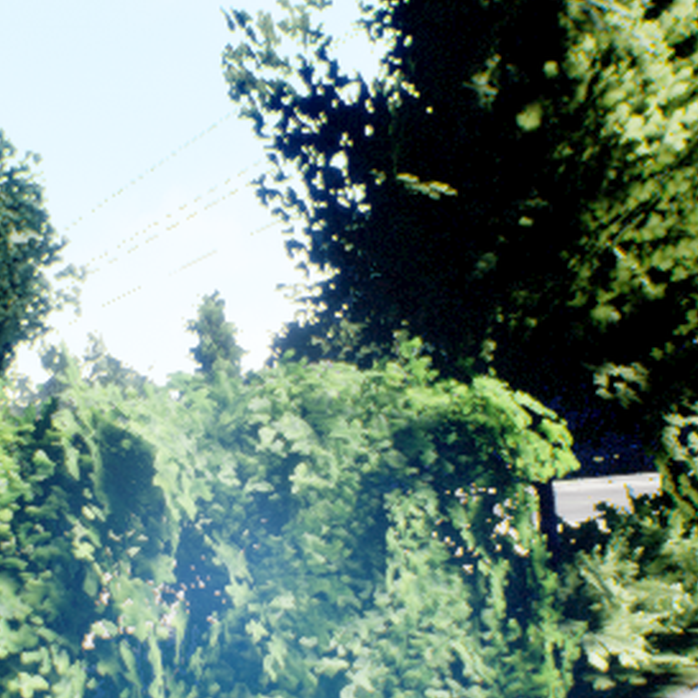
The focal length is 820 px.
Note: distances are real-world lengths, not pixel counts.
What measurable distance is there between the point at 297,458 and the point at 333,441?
21 cm

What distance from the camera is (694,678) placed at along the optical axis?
5.74m

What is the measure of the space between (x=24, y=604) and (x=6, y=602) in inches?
3.3

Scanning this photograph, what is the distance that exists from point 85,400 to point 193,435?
52cm

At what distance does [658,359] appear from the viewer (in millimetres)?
5656

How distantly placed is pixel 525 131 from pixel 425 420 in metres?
2.13

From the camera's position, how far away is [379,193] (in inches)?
218

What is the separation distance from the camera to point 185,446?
3.37 meters

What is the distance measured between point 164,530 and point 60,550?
48cm

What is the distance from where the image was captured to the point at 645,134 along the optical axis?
5.41 m

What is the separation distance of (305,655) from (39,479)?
67.9 inches

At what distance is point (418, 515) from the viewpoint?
412 centimetres

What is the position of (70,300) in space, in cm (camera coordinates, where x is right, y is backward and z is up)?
(-1283, -3657, 207)

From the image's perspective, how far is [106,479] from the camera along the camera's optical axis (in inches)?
119

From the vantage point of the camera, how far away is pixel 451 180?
550 centimetres

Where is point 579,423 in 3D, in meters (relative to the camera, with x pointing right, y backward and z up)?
(10.94, -42.84, -4.10)

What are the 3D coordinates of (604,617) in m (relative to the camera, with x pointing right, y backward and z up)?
(1.69, -5.69, -1.86)

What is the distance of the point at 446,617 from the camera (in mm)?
4114
